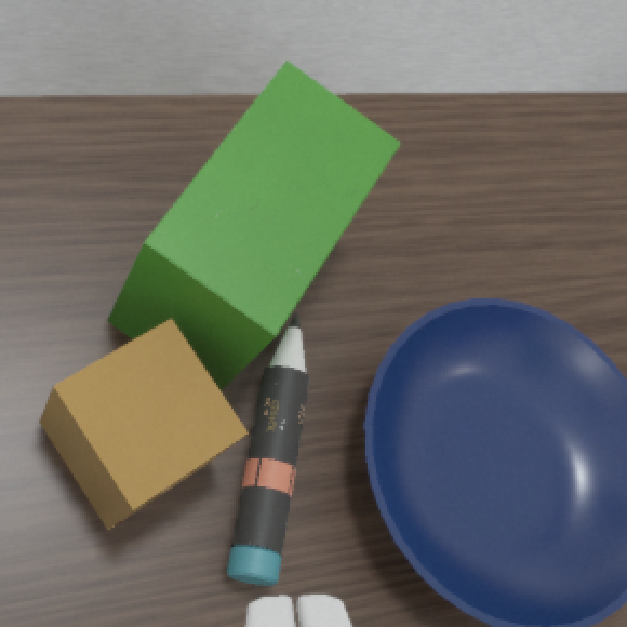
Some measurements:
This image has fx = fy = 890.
- fingertips → the cube at (139, 422): 13.8 centimeters
- the bowl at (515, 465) lateral offset from jaws: right: 10.9 centimeters
- required lateral move for the spot at pixel (519, 158): right
- fingertips to the marker along approach axis: 14.9 centimeters
- gripper-frame vertical shift to the block at (256, 223): up: 0.8 centimeters
